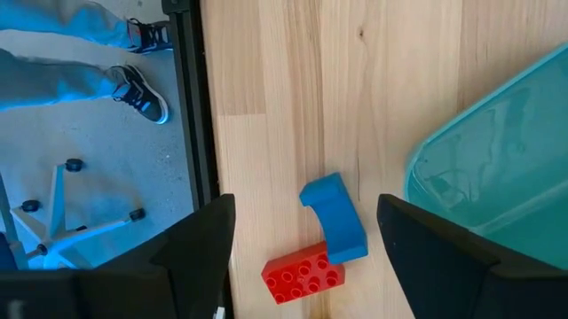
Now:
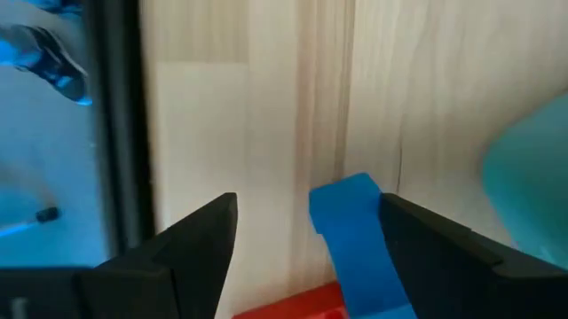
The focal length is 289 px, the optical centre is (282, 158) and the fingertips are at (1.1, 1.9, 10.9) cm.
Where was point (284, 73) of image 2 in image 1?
[285, 116]
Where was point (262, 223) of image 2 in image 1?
[280, 204]
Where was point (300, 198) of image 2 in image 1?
[300, 189]
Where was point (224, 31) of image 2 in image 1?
[251, 96]
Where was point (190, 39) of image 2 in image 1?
[234, 102]
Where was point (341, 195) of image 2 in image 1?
[321, 185]
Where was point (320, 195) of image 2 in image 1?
[312, 186]
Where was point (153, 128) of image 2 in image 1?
[218, 154]
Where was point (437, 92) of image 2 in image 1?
[375, 120]
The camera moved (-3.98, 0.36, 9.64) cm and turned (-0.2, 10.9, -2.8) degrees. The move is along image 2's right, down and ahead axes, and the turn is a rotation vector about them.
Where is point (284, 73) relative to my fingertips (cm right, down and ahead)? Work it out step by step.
Match in image 1: (285, 116)
Lens distortion: small
Without the rotation = (285, 116) rotated by (0.2, -10.9, 2.8) degrees = (232, 113)
Disparity in x = 232 - 284 = -52 px
Pixels from centre = 232 - 282 = -50 px
Depth = (focal length * move right - pixels from centre * move ahead) / disparity = (289 * (-3.98) - (-50) * 9.64) / (-52) = (-1150.22 - (-482)) / (-52) = -668.22 / (-52) = 12.9 cm
Right of the camera = (x - centre x) * depth / focal length = (284 - 282) * 12.9 / 289 = 0.1 cm
Down from the camera = (y - centre y) * depth / focal length = (73 - 158) * 12.9 / 289 = -3.8 cm
From the fingertips = (right, down, depth) - fingertips = (0.1, -3.8, 12.9) - (1.1, 1.9, 10.9) = (-1.0, -5.7, 2.0) cm
Is that point where the fingertips would close? no
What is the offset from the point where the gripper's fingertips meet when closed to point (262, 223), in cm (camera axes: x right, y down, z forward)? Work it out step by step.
Match in image 1: (280, 204)
Lens distortion: small
Without the rotation = (280, 204) rotated by (0.2, -10.9, 2.8) degrees = (222, 202)
Disparity in x = 222 - 262 = -40 px
Pixels from centre = 222 - 282 = -60 px
Depth = (focal length * move right - pixels from centre * move ahead) / disparity = (289 * (-3.98) - (-60) * 9.64) / (-40) = (-1150.22 - (-578.4)) / (-40) = -571.82 / (-40) = 14.3 cm
Right of the camera = (x - centre x) * depth / focal length = (262 - 282) * 14.3 / 289 = -1.0 cm
Down from the camera = (y - centre y) * depth / focal length = (223 - 158) * 14.3 / 289 = 3.2 cm
From the fingertips = (right, down, depth) - fingertips = (-1.0, 3.2, 14.3) - (1.1, 1.9, 10.9) = (-2.1, 1.3, 3.4) cm
Is that point where the fingertips would close? no
